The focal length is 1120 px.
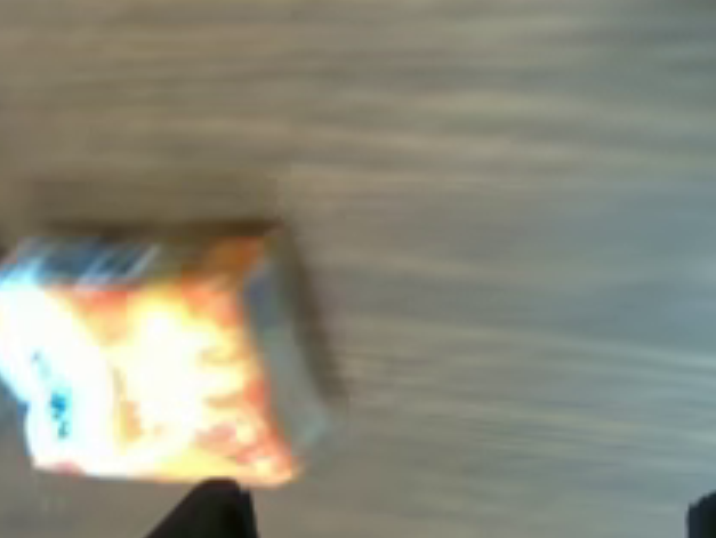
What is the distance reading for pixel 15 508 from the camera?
1.189 feet

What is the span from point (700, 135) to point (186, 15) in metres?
0.108

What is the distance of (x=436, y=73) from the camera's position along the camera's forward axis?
0.701 feet

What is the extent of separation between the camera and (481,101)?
0.213 metres

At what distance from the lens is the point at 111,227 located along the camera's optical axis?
10.91 inches

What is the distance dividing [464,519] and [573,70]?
4.96 inches

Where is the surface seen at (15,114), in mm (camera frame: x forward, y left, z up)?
(270, 79, 37)

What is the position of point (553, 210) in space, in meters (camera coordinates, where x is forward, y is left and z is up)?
(0.219, -0.039, 0.012)

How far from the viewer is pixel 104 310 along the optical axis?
254mm

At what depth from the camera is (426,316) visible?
0.249m

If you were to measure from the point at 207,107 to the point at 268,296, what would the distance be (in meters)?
0.044

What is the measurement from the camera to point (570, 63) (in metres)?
0.200

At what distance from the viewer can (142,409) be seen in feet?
0.868

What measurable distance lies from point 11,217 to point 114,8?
0.074 meters

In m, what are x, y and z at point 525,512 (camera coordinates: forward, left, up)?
(0.269, -0.041, -0.057)

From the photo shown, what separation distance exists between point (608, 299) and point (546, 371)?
0.084 feet

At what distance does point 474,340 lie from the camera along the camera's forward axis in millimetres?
247
